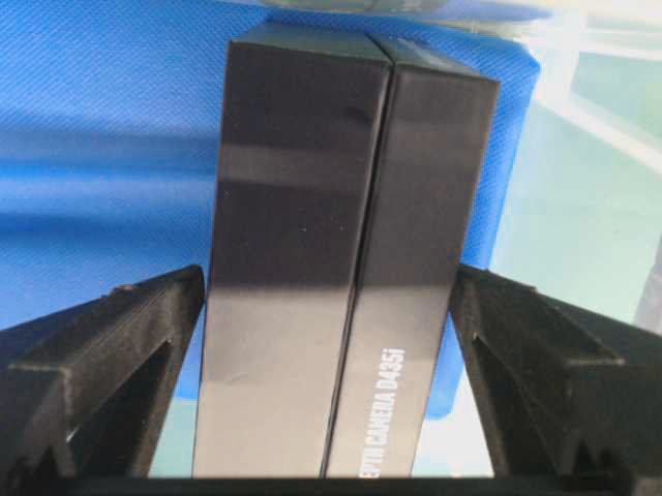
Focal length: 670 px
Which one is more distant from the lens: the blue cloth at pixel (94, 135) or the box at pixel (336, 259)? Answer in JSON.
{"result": "blue cloth"}
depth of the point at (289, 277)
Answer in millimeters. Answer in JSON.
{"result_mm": 142}
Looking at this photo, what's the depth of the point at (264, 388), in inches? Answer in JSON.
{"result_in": 6.0}
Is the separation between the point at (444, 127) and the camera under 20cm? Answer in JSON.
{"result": true}
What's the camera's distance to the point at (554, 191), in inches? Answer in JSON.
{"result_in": 10.0}
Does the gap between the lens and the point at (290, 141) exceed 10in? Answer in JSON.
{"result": false}
